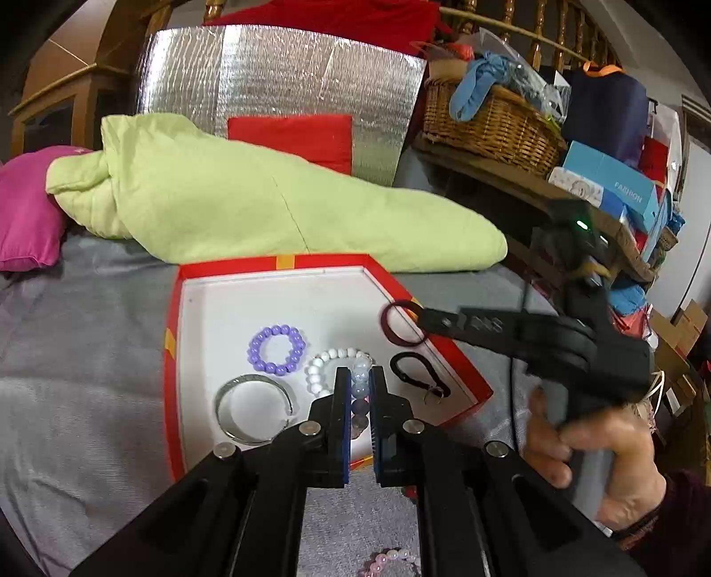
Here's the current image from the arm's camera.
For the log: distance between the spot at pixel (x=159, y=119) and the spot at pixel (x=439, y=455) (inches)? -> 22.5 inches
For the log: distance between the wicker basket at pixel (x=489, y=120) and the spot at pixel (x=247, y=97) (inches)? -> 28.8 inches
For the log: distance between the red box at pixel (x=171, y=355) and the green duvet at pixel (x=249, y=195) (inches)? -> 9.1 inches
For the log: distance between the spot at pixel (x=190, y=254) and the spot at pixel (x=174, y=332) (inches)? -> 6.1 inches
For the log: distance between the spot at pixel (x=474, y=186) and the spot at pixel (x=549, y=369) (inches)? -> 44.9 inches
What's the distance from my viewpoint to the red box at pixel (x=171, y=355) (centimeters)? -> 19.2 centimeters
